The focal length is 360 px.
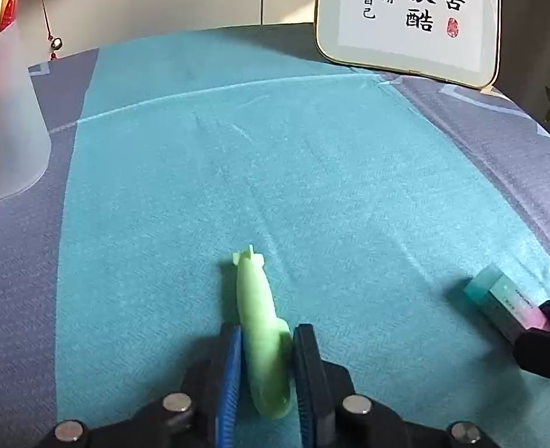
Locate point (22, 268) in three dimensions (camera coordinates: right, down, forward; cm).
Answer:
(-12.2, 2.0, 14.0)

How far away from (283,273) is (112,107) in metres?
0.191

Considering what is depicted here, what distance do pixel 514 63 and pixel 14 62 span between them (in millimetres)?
939

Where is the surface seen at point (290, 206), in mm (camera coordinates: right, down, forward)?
(8, -8, 175)

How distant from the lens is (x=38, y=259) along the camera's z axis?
145mm

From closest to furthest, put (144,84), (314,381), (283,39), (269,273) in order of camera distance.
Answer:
(314,381) < (269,273) < (144,84) < (283,39)

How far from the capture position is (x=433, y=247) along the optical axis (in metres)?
0.161

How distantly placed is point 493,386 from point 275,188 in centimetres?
13.9

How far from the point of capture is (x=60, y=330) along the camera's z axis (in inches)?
4.78

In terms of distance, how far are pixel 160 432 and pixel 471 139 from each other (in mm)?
266

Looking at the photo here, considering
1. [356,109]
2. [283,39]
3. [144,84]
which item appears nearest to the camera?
[356,109]

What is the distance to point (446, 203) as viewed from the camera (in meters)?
0.182

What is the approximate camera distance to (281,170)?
19.3 cm

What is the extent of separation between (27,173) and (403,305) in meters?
0.217

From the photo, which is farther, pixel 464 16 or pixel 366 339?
pixel 464 16

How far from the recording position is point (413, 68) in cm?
29.8

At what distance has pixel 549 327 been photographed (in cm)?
11.8

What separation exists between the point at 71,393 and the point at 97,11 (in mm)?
597

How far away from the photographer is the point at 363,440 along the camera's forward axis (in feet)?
0.215

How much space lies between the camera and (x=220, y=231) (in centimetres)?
16.1

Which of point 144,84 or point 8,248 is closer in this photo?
point 8,248

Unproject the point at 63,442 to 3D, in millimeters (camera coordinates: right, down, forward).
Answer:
(-47, 47, 57)

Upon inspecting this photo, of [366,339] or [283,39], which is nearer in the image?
[366,339]
